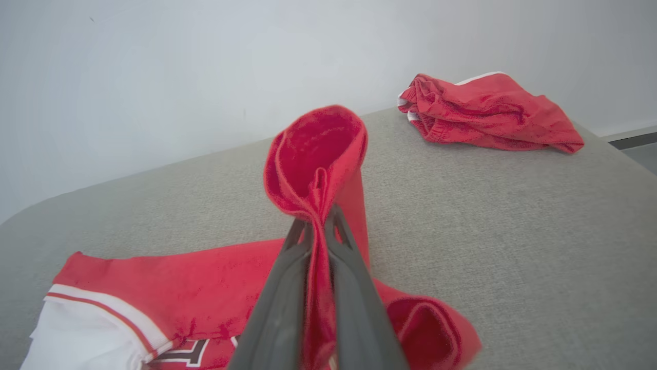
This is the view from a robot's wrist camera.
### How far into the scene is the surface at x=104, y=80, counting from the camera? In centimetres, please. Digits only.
50

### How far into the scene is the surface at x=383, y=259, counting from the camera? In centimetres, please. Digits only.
21

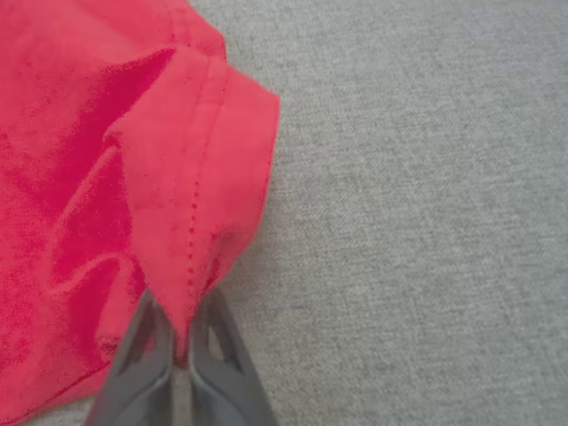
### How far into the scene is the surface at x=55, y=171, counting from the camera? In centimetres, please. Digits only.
13

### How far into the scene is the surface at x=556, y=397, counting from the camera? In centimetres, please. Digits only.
11

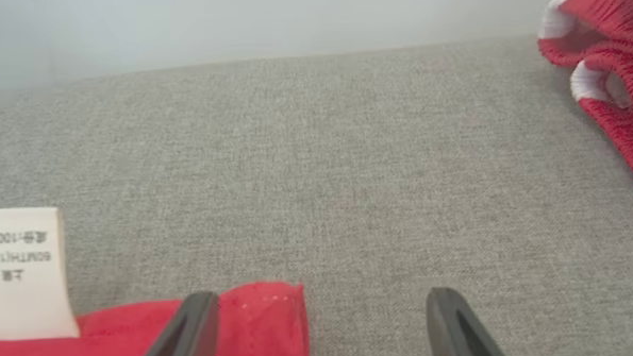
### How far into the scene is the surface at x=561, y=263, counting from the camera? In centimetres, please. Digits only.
15

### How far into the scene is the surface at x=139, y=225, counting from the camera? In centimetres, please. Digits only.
18

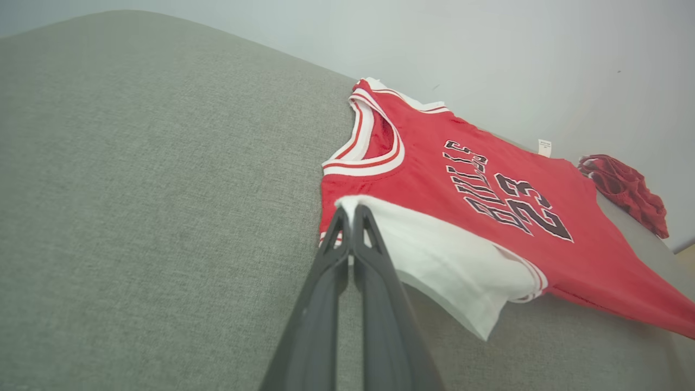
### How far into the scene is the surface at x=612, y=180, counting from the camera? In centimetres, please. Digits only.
50

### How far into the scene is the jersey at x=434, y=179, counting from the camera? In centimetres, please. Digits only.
28

